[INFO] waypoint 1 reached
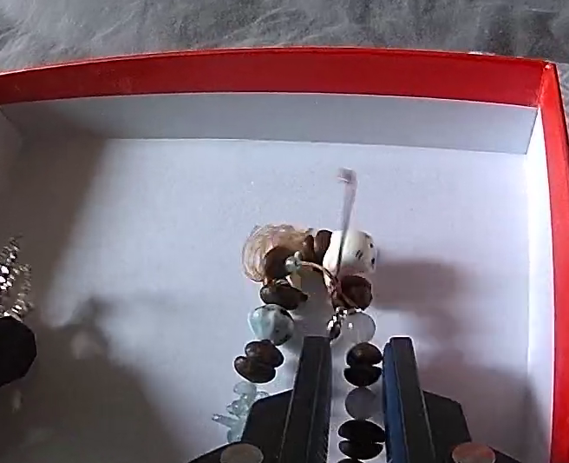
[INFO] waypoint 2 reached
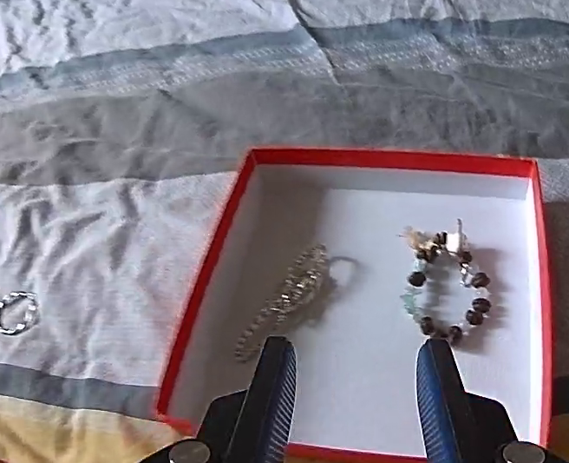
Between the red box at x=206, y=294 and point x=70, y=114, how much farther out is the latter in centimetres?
Approx. 22.5 centimeters

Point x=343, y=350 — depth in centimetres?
Approx. 31.6 centimeters

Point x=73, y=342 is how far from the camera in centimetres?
Approx. 35.7 centimeters

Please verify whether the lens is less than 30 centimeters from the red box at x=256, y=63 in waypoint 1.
Yep

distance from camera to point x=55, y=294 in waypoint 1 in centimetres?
Approx. 16.3 centimeters

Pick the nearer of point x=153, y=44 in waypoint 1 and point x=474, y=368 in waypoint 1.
Point x=474, y=368 in waypoint 1

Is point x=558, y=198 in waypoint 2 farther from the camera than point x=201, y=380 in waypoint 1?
Yep

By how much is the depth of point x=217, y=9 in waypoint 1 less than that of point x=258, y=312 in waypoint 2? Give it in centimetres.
11.8 centimeters

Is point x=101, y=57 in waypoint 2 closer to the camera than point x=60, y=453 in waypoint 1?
Nope

